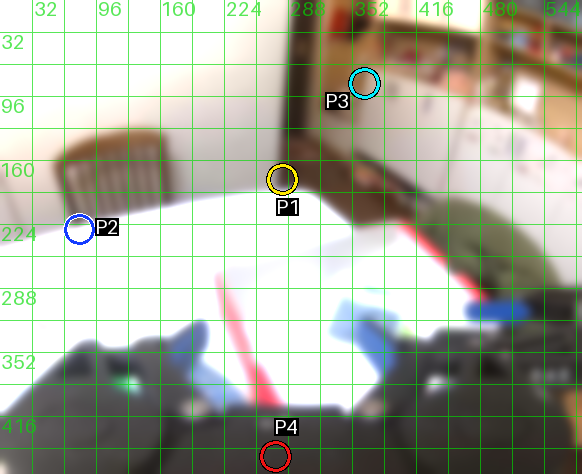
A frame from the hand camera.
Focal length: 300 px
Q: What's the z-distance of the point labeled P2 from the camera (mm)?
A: 498
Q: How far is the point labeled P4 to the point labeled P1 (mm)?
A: 2434
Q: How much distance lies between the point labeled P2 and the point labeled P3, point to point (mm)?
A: 2597
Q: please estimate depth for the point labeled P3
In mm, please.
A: 2398
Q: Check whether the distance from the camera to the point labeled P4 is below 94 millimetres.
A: yes
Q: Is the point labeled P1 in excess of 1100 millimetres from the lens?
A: yes
